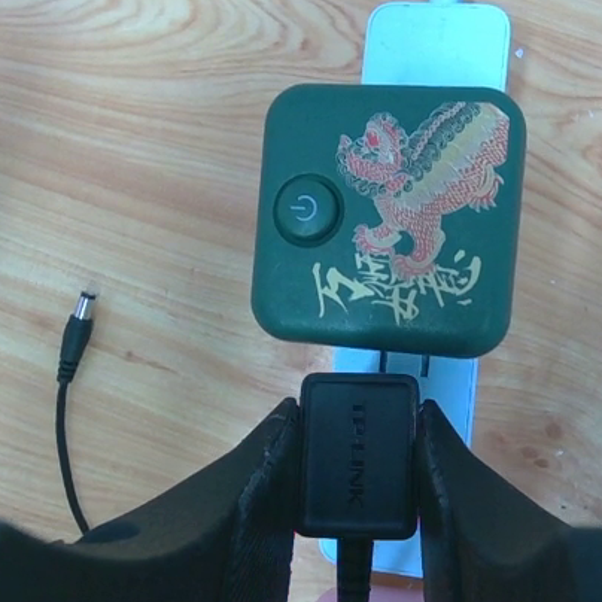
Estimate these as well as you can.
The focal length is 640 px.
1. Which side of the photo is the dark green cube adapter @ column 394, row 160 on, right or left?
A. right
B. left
A
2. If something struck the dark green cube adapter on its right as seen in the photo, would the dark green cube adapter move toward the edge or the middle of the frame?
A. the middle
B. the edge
A
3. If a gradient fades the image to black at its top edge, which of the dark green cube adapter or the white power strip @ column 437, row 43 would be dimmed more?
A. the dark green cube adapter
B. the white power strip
B
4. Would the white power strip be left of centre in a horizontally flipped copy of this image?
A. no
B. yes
B
